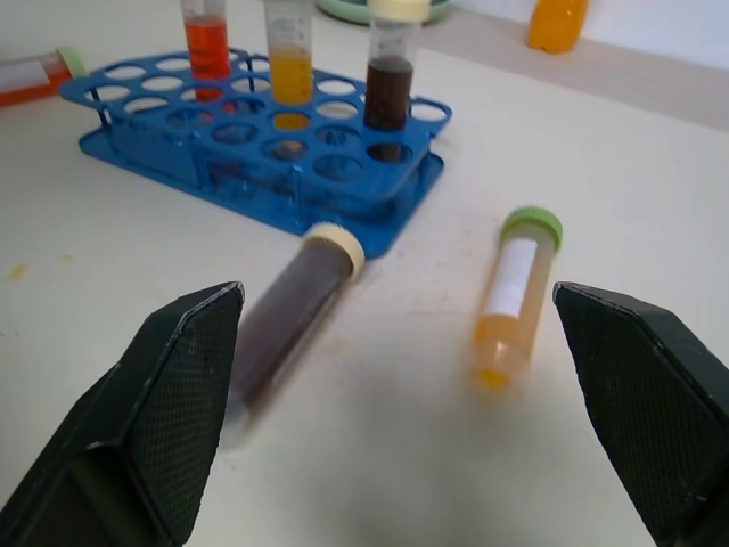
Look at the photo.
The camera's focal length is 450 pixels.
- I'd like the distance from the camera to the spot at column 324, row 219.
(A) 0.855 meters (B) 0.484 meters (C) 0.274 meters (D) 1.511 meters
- C
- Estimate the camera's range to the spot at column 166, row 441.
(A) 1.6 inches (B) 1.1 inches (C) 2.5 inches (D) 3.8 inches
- C
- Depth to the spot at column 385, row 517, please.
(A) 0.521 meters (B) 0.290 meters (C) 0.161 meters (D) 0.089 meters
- C
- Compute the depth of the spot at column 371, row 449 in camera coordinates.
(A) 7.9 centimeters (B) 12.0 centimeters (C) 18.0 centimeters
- C
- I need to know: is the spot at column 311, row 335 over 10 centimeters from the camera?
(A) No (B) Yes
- B
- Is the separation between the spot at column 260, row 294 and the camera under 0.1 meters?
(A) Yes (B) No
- B
